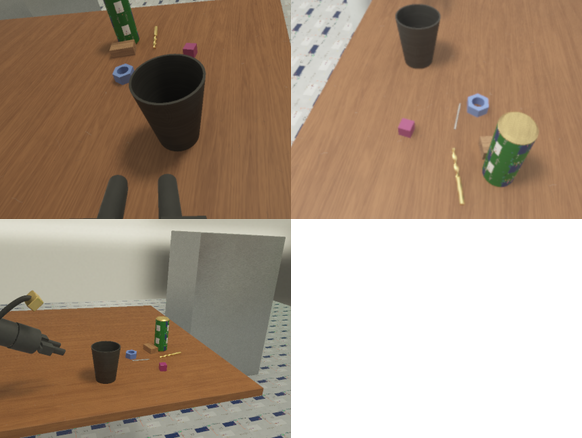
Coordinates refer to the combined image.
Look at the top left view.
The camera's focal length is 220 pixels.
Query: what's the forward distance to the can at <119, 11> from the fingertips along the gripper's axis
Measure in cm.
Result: 37.7 centimeters.
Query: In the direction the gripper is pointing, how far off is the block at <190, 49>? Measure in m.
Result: 0.318 meters.
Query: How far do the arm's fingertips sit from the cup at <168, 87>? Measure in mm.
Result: 179 millimeters.
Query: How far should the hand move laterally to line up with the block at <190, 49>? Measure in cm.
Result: 8.2 centimeters to the right.
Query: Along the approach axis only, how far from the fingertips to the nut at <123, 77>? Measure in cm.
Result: 29.5 centimeters.
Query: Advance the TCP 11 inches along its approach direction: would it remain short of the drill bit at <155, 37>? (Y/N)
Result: Y.
